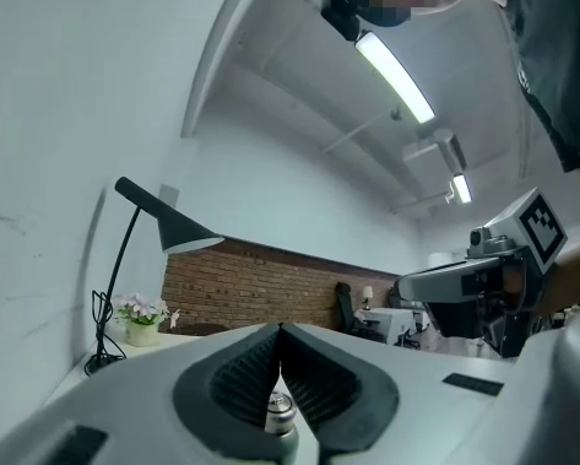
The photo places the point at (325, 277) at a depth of 2.57m.
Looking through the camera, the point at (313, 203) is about 2.49m away.
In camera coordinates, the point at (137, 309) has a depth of 0.46m.
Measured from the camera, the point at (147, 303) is 0.50m away.
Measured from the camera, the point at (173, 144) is 1.21m away.
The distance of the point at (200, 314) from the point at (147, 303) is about 1.28m.
